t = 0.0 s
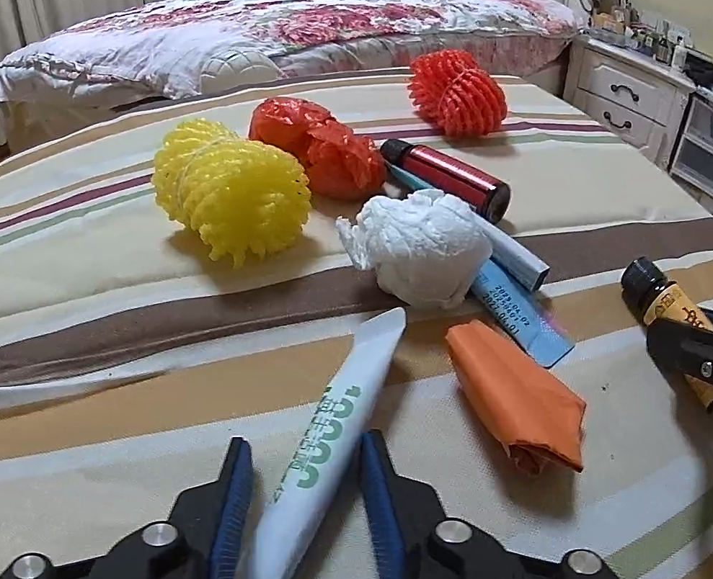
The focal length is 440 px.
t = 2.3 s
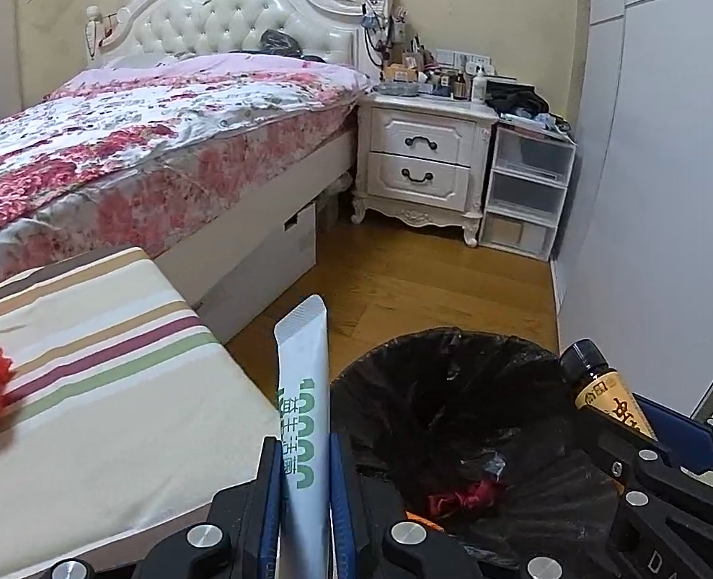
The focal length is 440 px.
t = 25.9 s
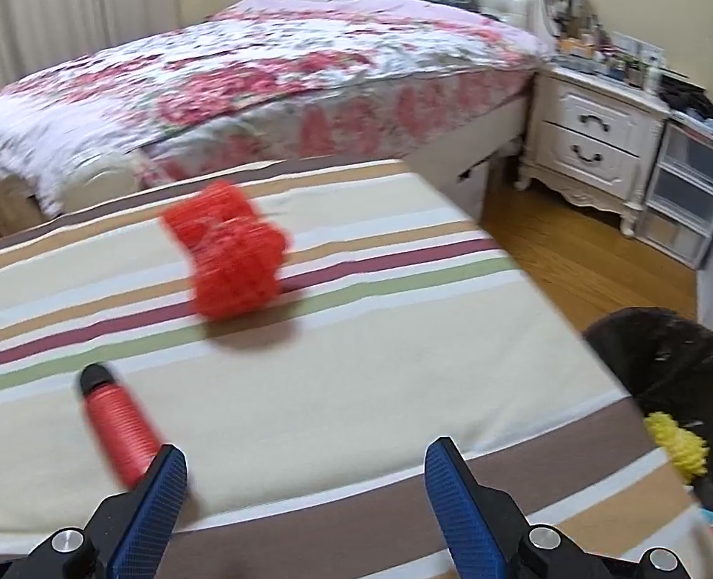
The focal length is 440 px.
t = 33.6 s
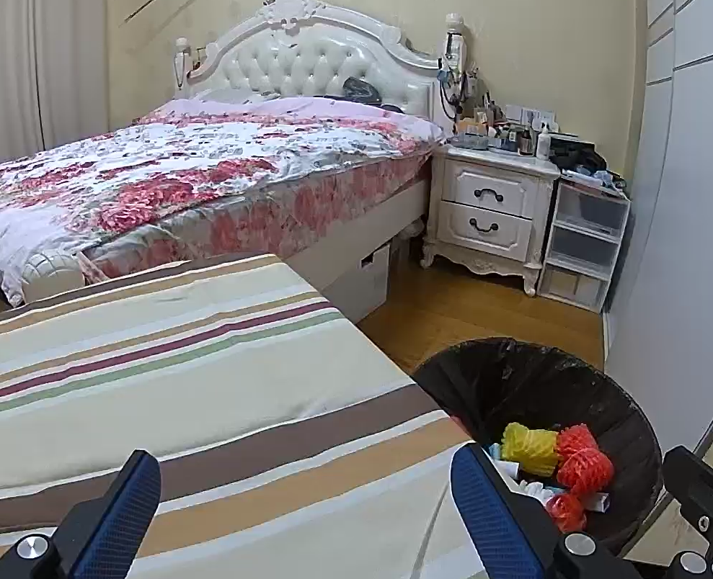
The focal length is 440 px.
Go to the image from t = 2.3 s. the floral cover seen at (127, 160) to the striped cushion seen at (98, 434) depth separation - 49.2cm.
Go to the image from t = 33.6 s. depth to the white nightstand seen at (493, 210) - 177.8cm.
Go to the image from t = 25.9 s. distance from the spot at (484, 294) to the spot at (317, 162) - 19.1cm.
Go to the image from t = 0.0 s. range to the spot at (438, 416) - 13.2cm.
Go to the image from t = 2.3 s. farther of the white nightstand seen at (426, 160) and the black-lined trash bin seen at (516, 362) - The white nightstand.
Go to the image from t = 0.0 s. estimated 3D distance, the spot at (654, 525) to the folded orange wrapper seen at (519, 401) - 6.7cm.
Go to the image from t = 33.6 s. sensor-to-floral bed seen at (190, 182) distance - 81.8cm.
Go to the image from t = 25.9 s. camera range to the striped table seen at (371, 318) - 21.0cm.
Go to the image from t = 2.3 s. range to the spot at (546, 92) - 176.5cm.
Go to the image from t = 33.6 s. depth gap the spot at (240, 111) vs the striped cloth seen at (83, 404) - 180.7cm.
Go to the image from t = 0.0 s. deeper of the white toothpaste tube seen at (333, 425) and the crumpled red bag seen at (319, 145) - The crumpled red bag.
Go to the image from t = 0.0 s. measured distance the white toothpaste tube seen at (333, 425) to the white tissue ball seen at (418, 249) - 6.3cm.
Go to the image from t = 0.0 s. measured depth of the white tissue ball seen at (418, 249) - 14.3cm.
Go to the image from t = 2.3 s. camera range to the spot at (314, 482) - 10.0cm.
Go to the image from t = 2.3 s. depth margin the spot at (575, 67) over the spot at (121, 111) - 57.1cm.
